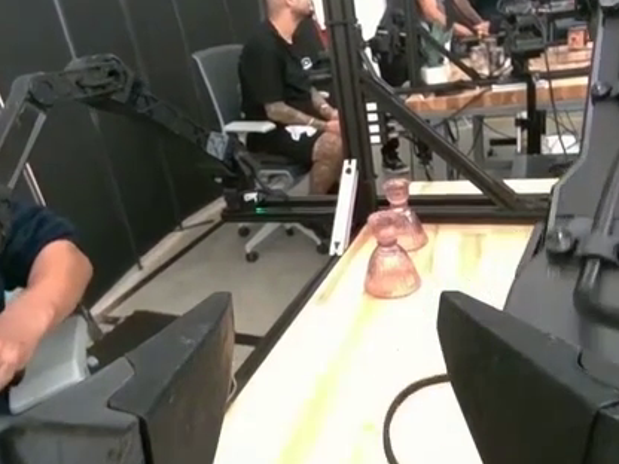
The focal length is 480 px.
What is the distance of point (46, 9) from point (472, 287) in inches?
94.00

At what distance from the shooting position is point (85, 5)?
237.2cm

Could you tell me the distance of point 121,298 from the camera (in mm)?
2558

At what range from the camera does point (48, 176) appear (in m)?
2.25

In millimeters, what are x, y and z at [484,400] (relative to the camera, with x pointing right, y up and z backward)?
(31, -30, -87)

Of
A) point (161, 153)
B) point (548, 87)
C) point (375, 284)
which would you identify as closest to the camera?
point (375, 284)

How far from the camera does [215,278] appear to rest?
2.60m

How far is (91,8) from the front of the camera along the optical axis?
2.40m

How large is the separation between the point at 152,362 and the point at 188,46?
3349 mm

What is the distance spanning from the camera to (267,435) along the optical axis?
1.314 feet

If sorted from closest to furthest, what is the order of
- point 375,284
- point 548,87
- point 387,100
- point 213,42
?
point 375,284 < point 387,100 < point 548,87 < point 213,42

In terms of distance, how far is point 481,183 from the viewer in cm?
67.9

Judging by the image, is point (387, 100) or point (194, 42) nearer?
point (387, 100)

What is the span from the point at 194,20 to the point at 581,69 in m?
2.43

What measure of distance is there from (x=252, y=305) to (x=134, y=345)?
547 millimetres

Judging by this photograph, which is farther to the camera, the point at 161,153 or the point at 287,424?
the point at 161,153

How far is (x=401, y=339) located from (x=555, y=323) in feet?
1.03

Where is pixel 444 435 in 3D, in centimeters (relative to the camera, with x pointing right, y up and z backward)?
(10.3, -15.6, -37.2)

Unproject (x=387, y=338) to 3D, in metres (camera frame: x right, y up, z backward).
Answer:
(0.079, -0.108, -0.492)

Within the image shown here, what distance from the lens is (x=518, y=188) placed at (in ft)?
2.55

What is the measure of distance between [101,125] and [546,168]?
7.515ft

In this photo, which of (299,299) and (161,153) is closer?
(299,299)

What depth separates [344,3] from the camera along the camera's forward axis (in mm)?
645
